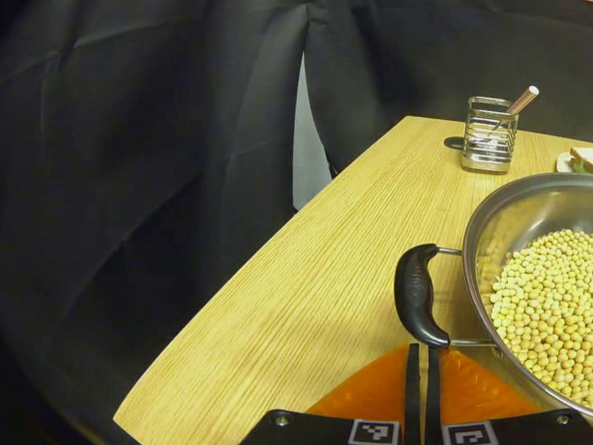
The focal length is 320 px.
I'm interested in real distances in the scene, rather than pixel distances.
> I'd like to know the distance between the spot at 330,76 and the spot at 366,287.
Just about 66.3 centimetres.
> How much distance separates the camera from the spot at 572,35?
About 31.2 centimetres.
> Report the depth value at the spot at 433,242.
I'd say 28.1 centimetres.
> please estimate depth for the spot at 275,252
Around 31.6 centimetres.
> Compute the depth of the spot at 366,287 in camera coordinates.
Its depth is about 25.6 centimetres.
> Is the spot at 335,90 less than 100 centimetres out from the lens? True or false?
True.
